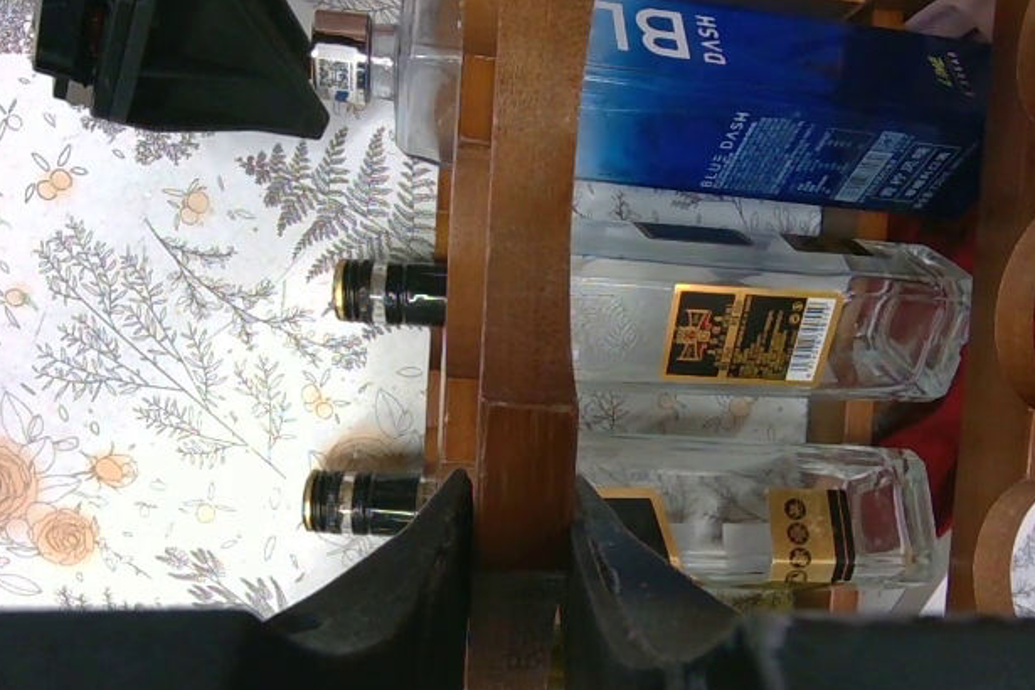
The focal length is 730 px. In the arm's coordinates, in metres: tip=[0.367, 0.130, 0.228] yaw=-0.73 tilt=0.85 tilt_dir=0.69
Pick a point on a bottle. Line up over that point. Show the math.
Bottle: at (716, 312)
Spot straight below the gripper: (518, 486)
Error right in the picture: about 0.105 m
Error up in the picture: about 0.047 m
Picture right, in the arm's axes = (cos(yaw), sin(yaw)) = (cos(-0.73), sin(-0.73)) = (0.745, -0.667)
Picture up, in the arm's axes = (-sin(yaw), cos(yaw)) = (0.667, 0.745)
Move = error right * picture right + error up * picture up = 0.105 * (0.745, -0.667) + 0.047 * (0.667, 0.745) = (0.110, -0.035) m
Goal = tip + move = (0.367, 0.130) + (0.110, -0.035) = (0.477, 0.095) m
Length of the move = sqrt(0.110^2 + (-0.035)^2) = 0.115 m
Lined up already (within 0.02 m)? 0.115 >= 0.02, so no
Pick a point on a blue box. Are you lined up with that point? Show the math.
Blue box: at (749, 103)
Spot straight below the gripper: (518, 486)
Error right in the picture: about 0.114 m
Error up in the picture: about 0.129 m
Picture right, in the arm's axes = (cos(yaw), sin(yaw)) = (cos(-0.73), sin(-0.73)) = (0.745, -0.667)
Picture up, in the arm's axes = (-sin(yaw), cos(yaw)) = (0.667, 0.745)
Move = error right * picture right + error up * picture up = 0.114 * (0.745, -0.667) + 0.129 * (0.667, 0.745) = (0.171, 0.020) m
Goal = tip + move = (0.367, 0.130) + (0.171, 0.020) = (0.538, 0.150) m
Length of the move = sqrt(0.171^2 + 0.020^2) = 0.172 m
Lined up (within 0.02 m)? 0.172 >= 0.02, so no
